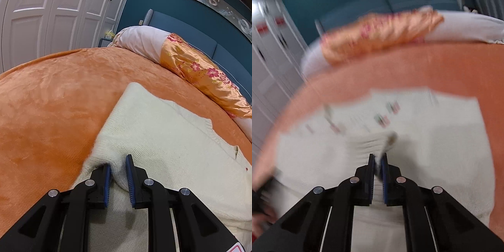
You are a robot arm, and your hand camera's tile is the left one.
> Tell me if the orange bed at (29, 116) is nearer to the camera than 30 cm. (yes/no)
yes
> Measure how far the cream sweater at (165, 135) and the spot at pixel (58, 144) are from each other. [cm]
13.2
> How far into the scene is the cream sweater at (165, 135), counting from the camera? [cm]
15.7
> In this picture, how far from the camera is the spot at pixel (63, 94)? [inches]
6.6
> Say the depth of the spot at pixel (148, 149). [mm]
133
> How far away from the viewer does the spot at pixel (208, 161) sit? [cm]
15.6
